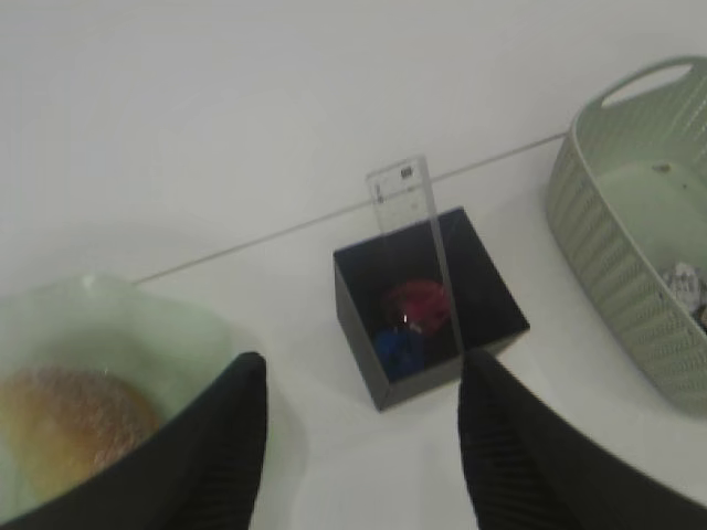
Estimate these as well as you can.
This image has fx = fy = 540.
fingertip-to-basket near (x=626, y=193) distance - 35cm
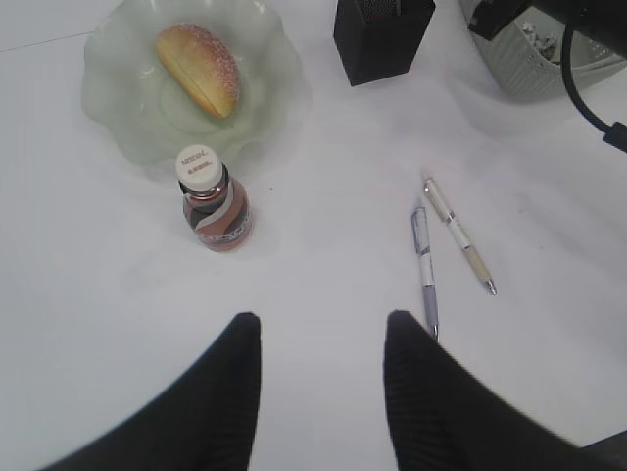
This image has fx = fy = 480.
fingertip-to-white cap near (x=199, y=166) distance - 25cm
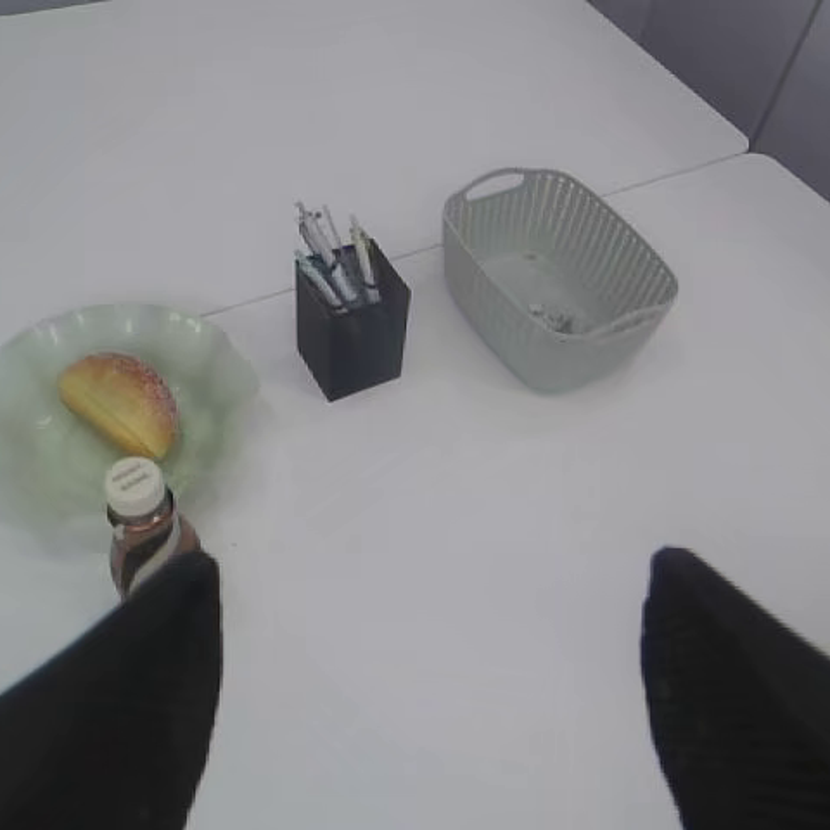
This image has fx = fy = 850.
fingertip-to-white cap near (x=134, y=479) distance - 40cm
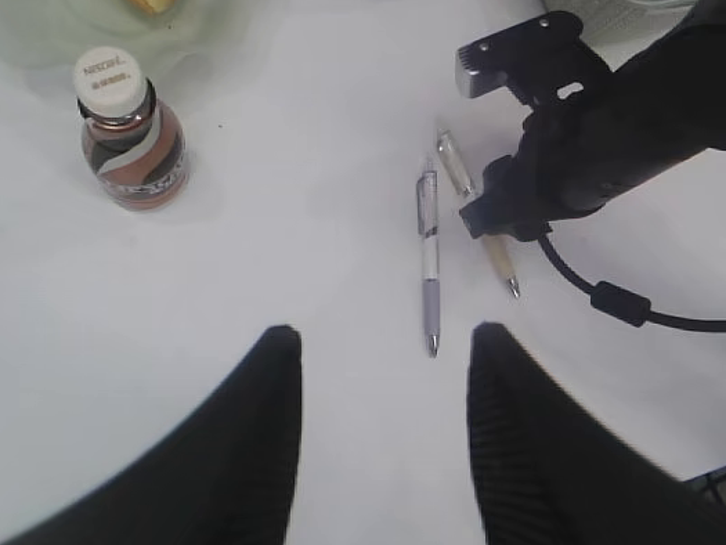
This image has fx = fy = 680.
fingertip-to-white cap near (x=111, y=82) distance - 26cm
